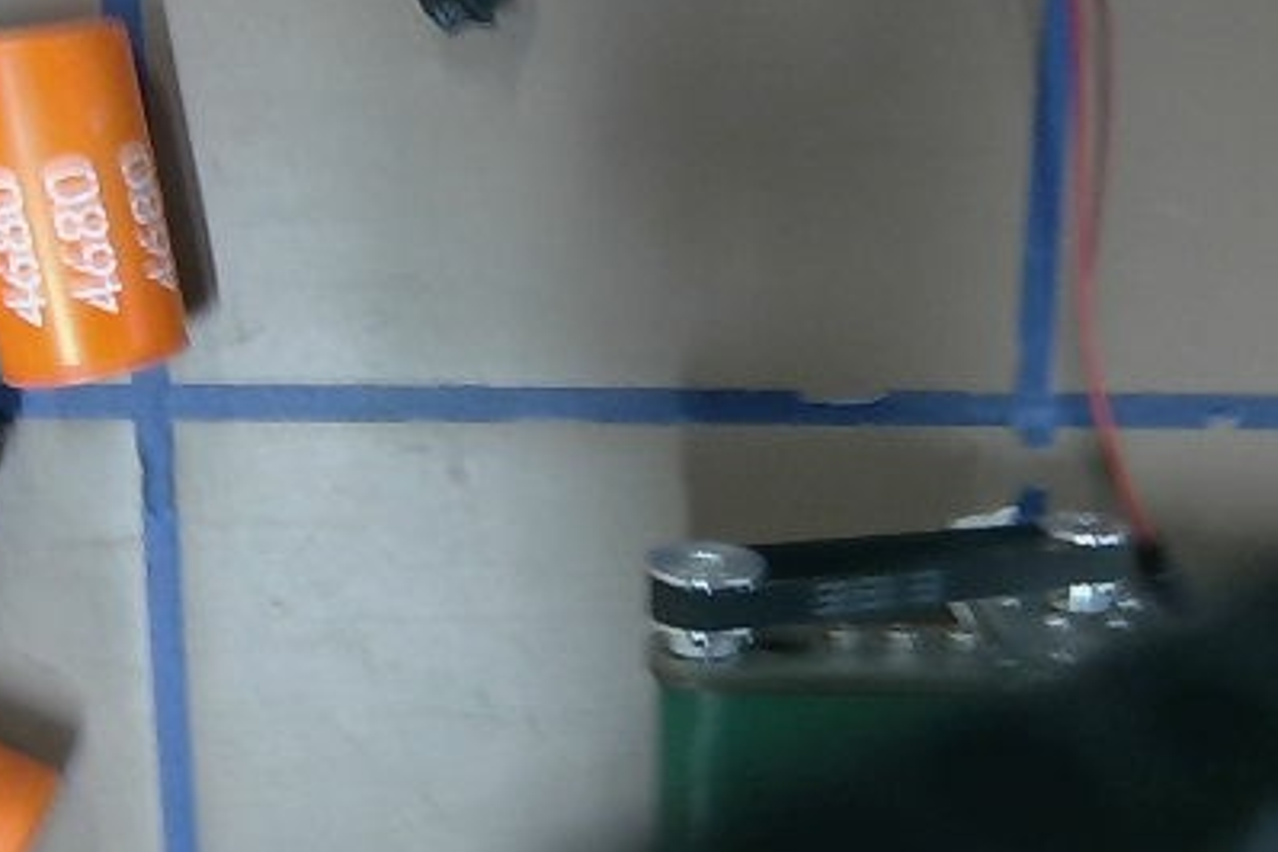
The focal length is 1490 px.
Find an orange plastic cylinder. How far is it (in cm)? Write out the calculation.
Location: (43, 116)
Edge pixels: (24, 29), (100, 379)
Apparent size = sqrt((100 - 24)^2 + (379 - 29)^2) = 358 px
True size ≈ 8.4 cm
Distance from the camera = focal length * true size / apparent size = 1490 * 8.4 / 358 = 35.0 cm
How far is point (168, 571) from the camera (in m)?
0.42
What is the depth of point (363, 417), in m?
0.41
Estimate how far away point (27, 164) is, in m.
0.35
